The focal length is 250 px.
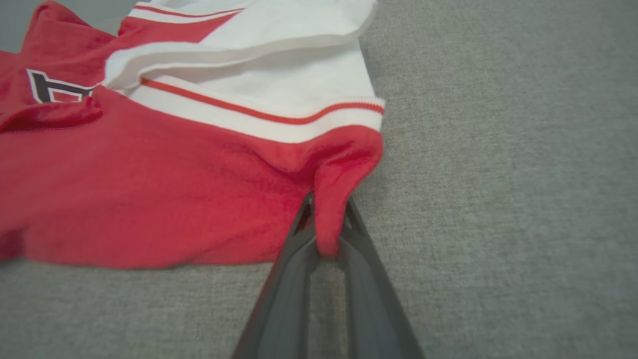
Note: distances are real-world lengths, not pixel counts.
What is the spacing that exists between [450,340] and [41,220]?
18.2cm

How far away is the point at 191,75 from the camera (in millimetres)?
142

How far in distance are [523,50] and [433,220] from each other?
0.399 feet

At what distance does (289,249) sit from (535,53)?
169 millimetres

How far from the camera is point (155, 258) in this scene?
0.10 m

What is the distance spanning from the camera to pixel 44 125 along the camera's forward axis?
0.482ft

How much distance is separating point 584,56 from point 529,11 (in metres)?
0.05

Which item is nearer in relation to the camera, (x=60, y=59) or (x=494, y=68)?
(x=494, y=68)

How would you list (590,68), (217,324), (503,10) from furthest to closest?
(503,10)
(590,68)
(217,324)

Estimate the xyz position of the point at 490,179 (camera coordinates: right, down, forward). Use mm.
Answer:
(69, 0, 99)

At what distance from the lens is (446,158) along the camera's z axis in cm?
10.6

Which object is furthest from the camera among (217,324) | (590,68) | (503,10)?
(503,10)

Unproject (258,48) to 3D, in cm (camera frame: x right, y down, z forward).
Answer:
(-3.2, -6.9, 12.9)

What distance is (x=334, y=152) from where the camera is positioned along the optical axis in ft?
0.33

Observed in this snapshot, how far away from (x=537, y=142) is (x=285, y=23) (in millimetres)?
135

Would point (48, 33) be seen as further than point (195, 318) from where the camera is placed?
Yes

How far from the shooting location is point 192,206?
110 mm

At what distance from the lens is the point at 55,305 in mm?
99

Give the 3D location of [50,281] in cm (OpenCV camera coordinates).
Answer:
(-12.1, 4.6, 10.5)

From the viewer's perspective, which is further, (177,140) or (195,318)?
(177,140)

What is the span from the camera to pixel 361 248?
73 mm

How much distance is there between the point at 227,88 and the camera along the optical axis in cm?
13.3

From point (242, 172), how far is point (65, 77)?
0.17 metres
